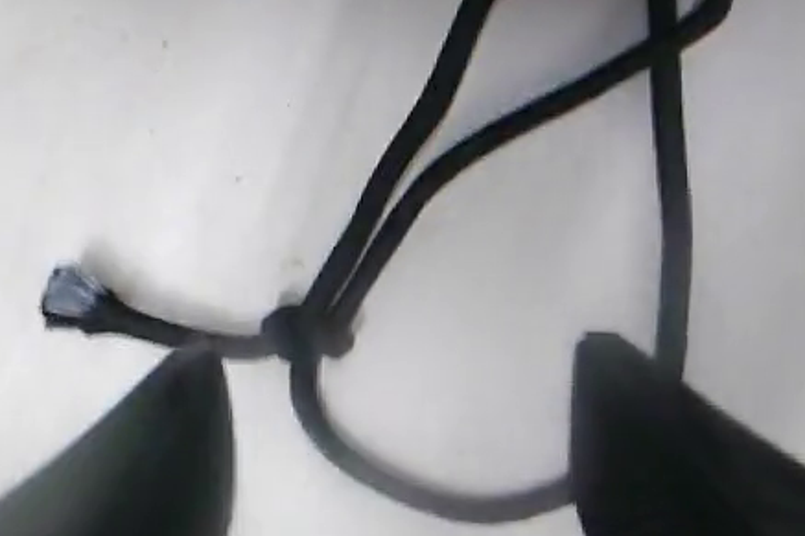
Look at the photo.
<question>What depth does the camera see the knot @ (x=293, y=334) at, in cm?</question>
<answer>That's 25.6 cm.</answer>
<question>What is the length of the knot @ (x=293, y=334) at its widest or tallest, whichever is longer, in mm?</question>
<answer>About 23 mm, I think.</answer>
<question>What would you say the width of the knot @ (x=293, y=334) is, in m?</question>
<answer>I'd put it at 0.014 m.</answer>
